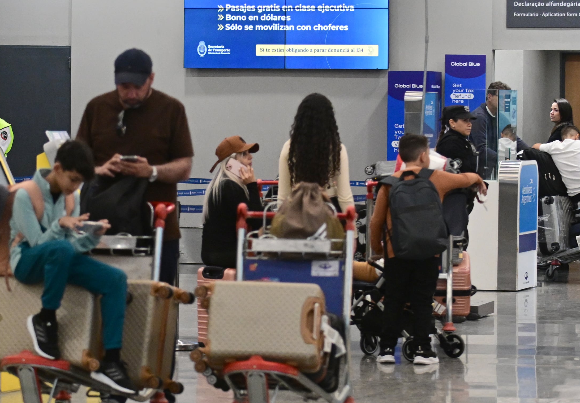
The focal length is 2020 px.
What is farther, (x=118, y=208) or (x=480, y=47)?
(x=480, y=47)

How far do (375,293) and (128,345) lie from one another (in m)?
4.53

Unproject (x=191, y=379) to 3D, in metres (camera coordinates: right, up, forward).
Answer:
(-0.56, -1.01, 11.45)

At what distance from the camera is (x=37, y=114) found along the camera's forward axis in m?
27.1

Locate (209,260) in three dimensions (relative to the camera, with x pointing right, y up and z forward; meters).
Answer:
(-0.49, -0.36, 12.39)

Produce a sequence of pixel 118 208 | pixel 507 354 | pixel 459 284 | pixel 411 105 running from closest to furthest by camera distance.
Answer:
pixel 118 208 → pixel 507 354 → pixel 459 284 → pixel 411 105

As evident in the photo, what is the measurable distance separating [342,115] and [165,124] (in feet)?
56.2

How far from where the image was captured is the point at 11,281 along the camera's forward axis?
8.35 m

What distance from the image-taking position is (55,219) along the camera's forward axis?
8278 mm

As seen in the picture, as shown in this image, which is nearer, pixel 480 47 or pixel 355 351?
pixel 355 351

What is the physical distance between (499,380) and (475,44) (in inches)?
574

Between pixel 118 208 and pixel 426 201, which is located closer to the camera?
pixel 118 208

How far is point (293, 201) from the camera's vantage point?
8.99 meters

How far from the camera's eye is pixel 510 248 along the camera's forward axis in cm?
1934

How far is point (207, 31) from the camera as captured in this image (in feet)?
85.8

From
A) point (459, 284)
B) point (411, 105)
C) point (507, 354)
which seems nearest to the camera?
point (507, 354)

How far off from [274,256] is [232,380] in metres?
0.81

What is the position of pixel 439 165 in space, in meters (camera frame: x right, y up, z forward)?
(1.00, 0.24, 13.47)

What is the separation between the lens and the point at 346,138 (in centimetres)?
2604

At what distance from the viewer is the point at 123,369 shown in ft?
27.1

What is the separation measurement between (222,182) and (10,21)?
15.6 meters

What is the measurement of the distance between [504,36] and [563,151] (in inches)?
200

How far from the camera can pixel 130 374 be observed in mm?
8387
